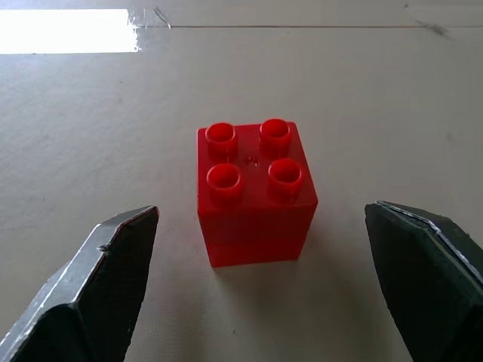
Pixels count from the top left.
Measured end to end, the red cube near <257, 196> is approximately 46 millimetres.
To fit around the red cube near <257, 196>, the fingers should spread 32 millimetres.
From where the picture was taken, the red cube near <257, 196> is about 81 millimetres away.
